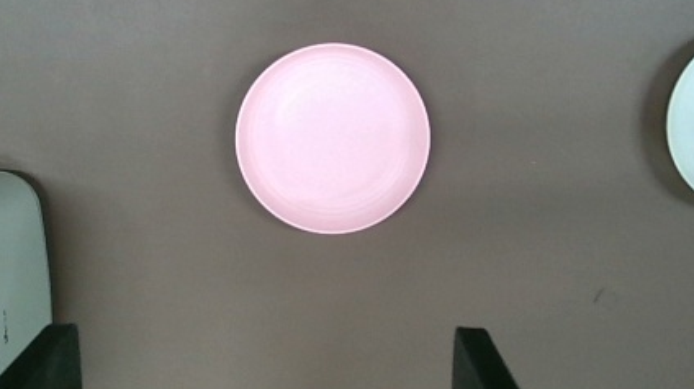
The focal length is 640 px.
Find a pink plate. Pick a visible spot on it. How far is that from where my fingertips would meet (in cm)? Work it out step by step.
Where the fingertips would meet: pixel (266, 365), depth ≈ 16.4 cm
Pink plate: pixel (331, 128), depth ≈ 66.9 cm
Forward = object depth − fingertip depth = 66.9 − 16.4 = 50.5 cm
Right of the fingertips ≈ 3.7 cm
Down from the fingertips ≈ -6.0 cm
Total distance = √(forward² + right² + down²) = √(50.5² + 3.7² + (-6.0)²) = 51.0 cm
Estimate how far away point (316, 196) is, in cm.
67.4
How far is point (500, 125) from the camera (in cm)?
67.3
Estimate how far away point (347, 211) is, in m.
0.674
